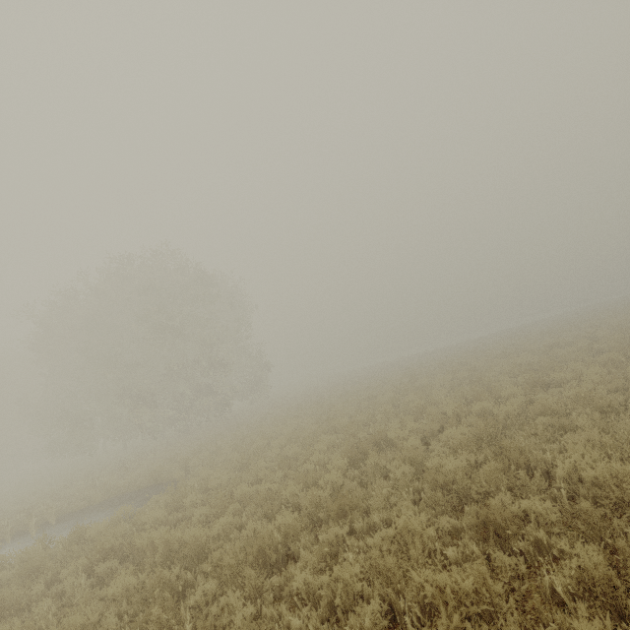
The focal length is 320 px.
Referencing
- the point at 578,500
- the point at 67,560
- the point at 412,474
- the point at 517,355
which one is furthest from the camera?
the point at 517,355

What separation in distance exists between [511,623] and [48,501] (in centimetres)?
1888

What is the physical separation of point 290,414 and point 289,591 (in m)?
17.0

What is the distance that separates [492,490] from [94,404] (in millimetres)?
29221

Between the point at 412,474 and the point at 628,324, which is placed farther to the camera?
the point at 628,324

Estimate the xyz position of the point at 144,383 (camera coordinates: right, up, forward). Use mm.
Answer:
(-13199, -5287, 24344)

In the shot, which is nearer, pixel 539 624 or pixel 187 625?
pixel 539 624

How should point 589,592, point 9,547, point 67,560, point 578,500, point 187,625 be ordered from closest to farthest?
point 589,592
point 187,625
point 578,500
point 67,560
point 9,547

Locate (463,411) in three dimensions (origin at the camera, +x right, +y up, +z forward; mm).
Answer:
(4692, -3071, 9977)

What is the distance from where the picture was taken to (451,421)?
29.3ft

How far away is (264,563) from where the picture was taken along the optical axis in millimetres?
5355

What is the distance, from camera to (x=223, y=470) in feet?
40.1

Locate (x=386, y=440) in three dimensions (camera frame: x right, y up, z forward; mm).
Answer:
(2276, -4003, 10047)

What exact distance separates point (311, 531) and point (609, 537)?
480 centimetres

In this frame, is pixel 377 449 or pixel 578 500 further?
pixel 377 449

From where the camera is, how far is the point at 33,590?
6.44 metres

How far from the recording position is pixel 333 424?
13734 millimetres

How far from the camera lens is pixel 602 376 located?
31.5ft

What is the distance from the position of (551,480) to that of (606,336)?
42.5ft

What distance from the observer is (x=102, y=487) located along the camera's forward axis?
1548 cm

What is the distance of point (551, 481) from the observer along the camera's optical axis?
577 centimetres

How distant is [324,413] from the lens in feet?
61.5

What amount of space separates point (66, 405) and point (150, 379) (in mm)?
7332
